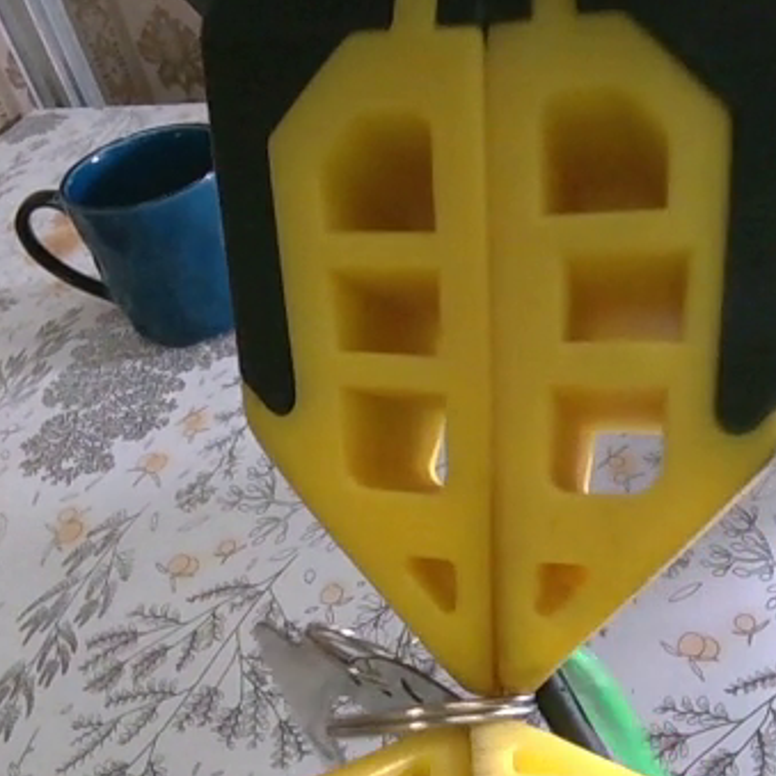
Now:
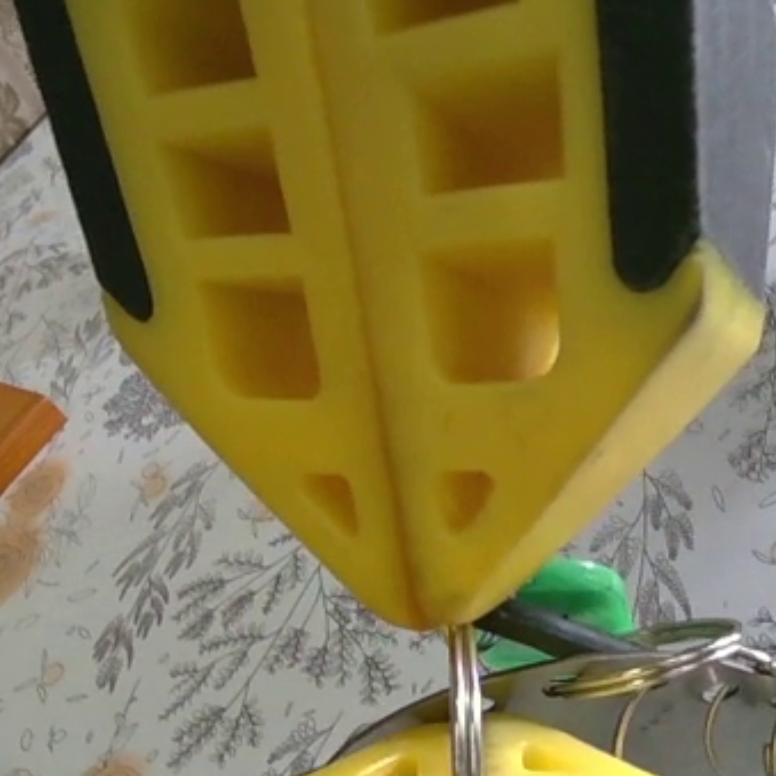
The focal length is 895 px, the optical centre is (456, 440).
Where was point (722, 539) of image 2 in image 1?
[633, 629]
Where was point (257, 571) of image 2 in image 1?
[173, 626]
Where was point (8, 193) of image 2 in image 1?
out of view
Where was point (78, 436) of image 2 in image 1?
out of view
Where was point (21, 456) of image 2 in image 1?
out of view
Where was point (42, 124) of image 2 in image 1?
out of view
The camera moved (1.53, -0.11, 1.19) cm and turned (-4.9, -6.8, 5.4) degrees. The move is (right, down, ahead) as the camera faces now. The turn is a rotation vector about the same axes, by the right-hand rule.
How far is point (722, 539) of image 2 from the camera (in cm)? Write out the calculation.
Same point in image 1: (633, 629)
Lens distortion: small
Without the rotation = (633, 629) rotated by (4.9, 6.8, -5.4) degrees = (757, 532)
Parallax in x = 757 − 722 = 35 px
Pixels from centre = 757 − 456 = 301 px
Depth = (focal length × move right − pixels from centre × move ahead) / parallax = (895 × 1.53 − 301 × 1.19) / 35 = (1369.35 − 358.19) / 35 = 1011.16 / 35 = 28.9 cm
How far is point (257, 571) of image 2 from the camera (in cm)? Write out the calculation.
Same point in image 1: (173, 626)
Lens distortion: small
Without the rotation = (173, 626) rotated by (4.9, 6.8, -5.4) degrees = (303, 563)
Parallax in x = 303 − 257 = 46 px
Pixels from centre = 303 − 456 = -153 px
Depth = (focal length × move right − pixels from centre × move ahead) / parallax = (895 × 1.53 − (-153) × 1.19) / 46 = (1369.35 − (-182.07)) / 46 = 1551.42 / 46 = 33.7 cm
